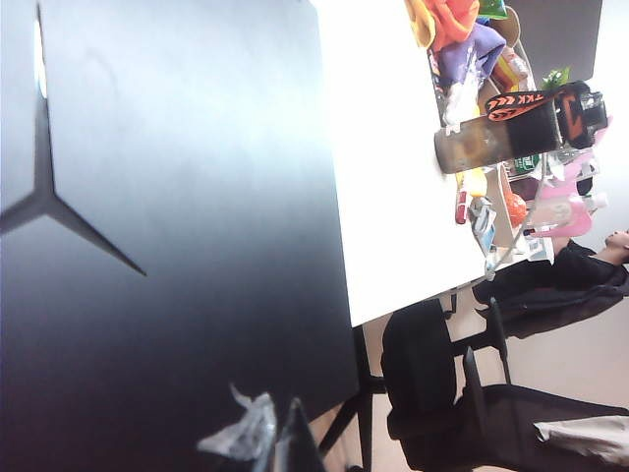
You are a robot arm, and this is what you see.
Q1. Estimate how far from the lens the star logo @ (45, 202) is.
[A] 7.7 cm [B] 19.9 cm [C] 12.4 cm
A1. C

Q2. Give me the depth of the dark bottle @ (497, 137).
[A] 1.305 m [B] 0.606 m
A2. B

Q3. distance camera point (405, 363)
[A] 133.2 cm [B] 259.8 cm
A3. A

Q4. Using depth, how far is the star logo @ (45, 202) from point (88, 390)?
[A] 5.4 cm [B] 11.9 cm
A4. A

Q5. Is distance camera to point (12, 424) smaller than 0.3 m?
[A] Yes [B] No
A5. A

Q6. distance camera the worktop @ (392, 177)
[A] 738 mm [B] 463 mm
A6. B

